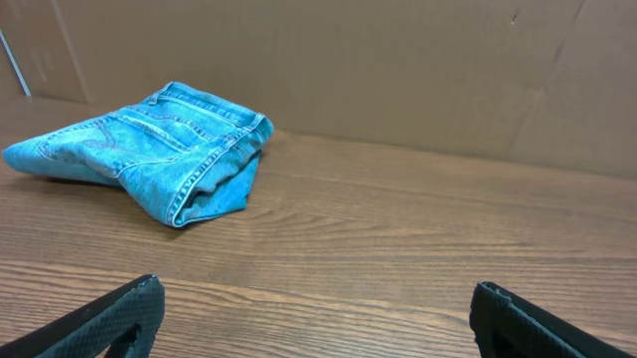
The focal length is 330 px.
The range from the camera to the cardboard wall @ (398, 68) is 54.6 cm.
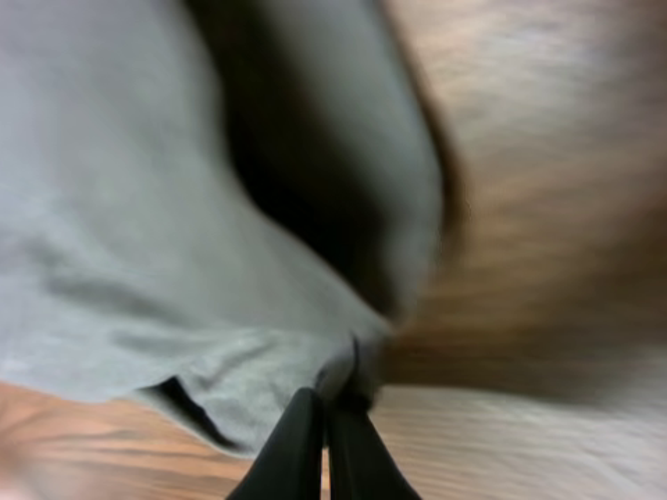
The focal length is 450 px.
The range from the camera to the grey shorts @ (66, 209) is 12.4 cm.
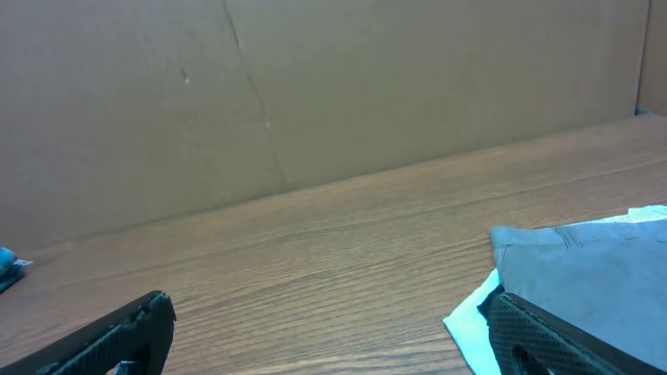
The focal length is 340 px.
The range from the camera to the grey shorts @ (584, 281) is 30.1 cm.
